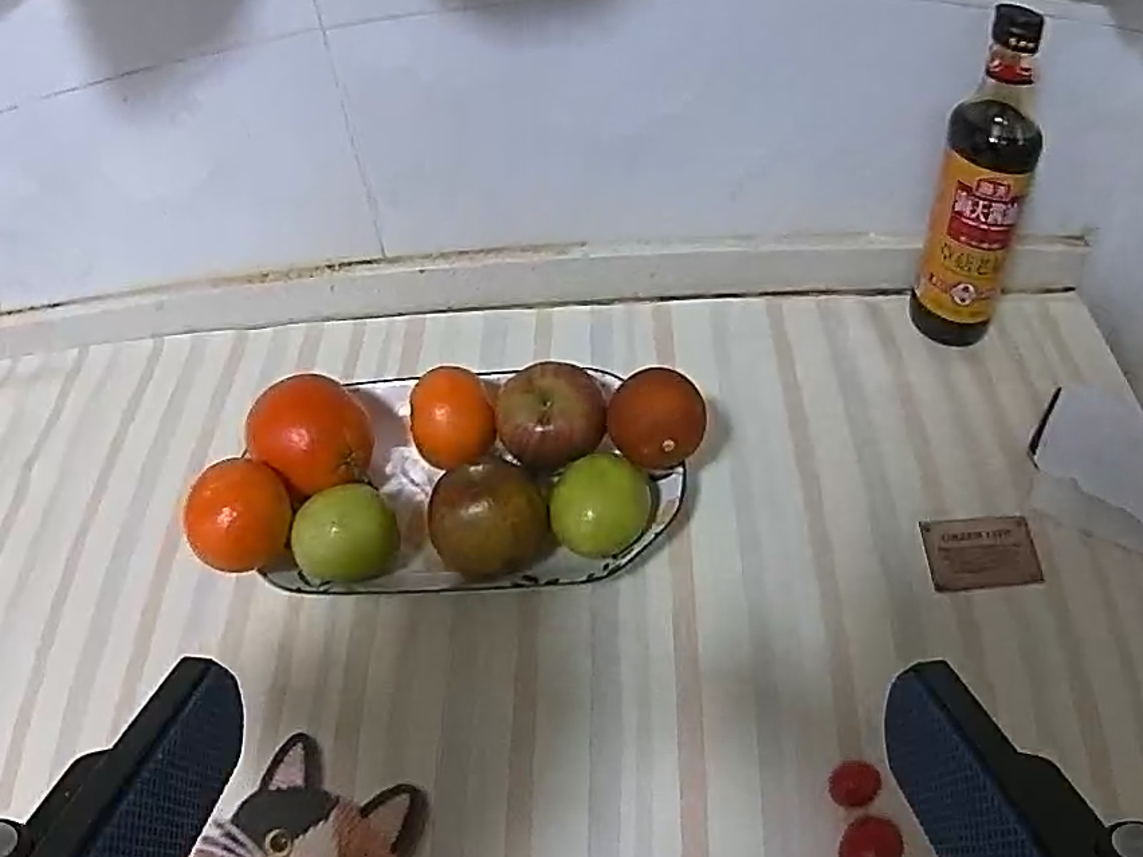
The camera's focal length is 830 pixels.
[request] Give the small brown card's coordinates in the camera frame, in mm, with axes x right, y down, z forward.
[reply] 249, 67, 444
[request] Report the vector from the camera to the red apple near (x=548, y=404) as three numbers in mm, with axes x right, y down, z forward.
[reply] -6, -18, 456
